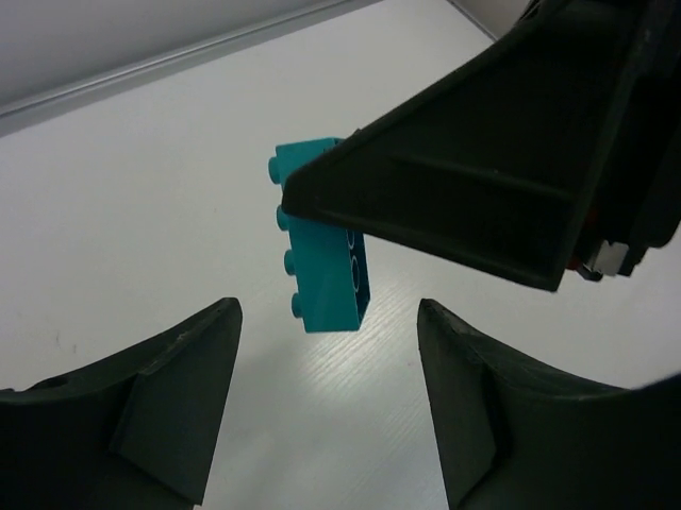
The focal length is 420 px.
In the depth comparison of the spot at pixel (507, 259) and the spot at pixel (303, 79), the closer one is the spot at pixel (507, 259).
In the depth comparison of the spot at pixel (279, 310) and the spot at pixel (648, 486), the closer one is the spot at pixel (648, 486).
In the depth comparison of the spot at pixel (490, 136) and the spot at pixel (14, 185), the closer one is the spot at pixel (490, 136).
The estimated depth of the spot at pixel (441, 216) from the camera is 4.5 inches.
The straight-line distance between the spot at pixel (490, 136) and the spot at pixel (14, 185) is 17.9 inches.
